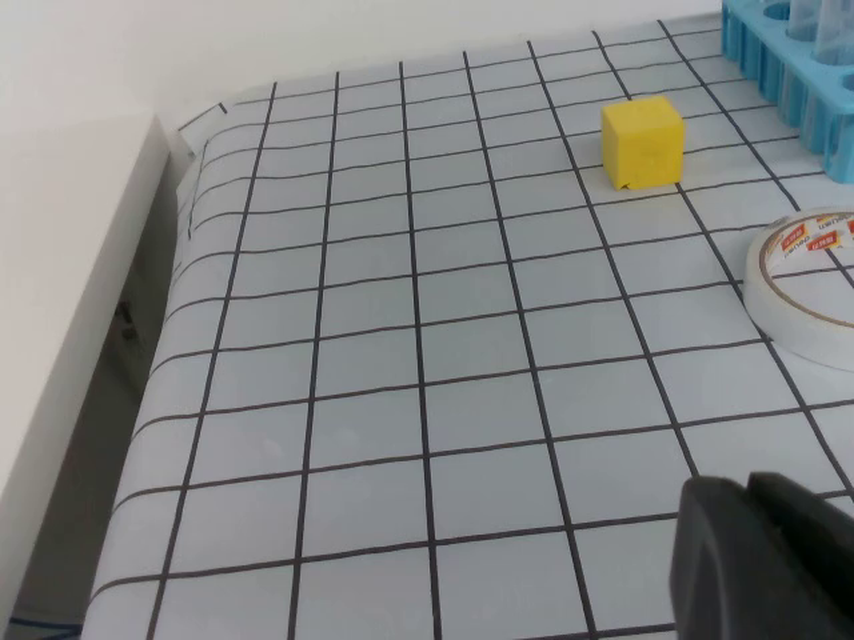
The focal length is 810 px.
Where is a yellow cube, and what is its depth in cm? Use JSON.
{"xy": [641, 140], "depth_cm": 44.0}
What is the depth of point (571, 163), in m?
0.493
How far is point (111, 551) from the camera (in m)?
0.312
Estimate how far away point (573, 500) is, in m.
0.300
